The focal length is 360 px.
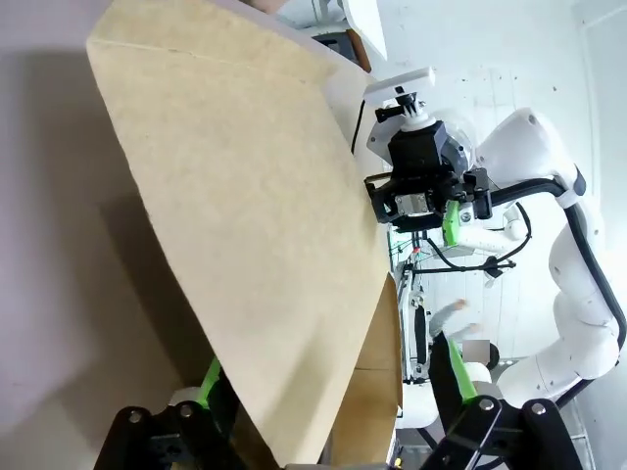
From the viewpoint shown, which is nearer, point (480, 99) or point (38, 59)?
point (38, 59)

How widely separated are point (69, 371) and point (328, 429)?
0.12 m

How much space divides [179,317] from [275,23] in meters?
0.30

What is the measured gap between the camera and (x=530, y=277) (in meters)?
3.04

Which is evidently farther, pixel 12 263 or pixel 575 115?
pixel 575 115

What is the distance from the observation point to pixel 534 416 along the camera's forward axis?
0.267 ft

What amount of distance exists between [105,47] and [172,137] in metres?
0.04

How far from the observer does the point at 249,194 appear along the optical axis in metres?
0.14

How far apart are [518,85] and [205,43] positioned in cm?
325.3

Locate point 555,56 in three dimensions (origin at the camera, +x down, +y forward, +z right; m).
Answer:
(-1.610, 2.280, 2.113)

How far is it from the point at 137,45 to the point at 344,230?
169 mm

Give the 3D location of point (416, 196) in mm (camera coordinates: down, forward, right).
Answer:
(-42, 330, 99)

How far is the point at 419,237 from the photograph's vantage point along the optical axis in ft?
5.85

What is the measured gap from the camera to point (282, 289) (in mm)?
143

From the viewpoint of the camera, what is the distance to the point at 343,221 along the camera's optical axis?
235 mm

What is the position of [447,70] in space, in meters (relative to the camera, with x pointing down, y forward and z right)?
(-1.461, 2.655, 1.140)

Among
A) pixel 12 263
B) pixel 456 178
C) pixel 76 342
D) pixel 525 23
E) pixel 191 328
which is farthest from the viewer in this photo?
pixel 525 23

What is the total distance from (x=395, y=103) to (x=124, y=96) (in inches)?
13.21

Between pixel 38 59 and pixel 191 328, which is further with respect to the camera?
pixel 191 328

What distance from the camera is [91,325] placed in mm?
134

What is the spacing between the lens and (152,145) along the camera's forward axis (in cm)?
9.5

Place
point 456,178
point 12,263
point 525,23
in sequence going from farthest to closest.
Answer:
point 525,23 > point 456,178 > point 12,263

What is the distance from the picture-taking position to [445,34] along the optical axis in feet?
8.30
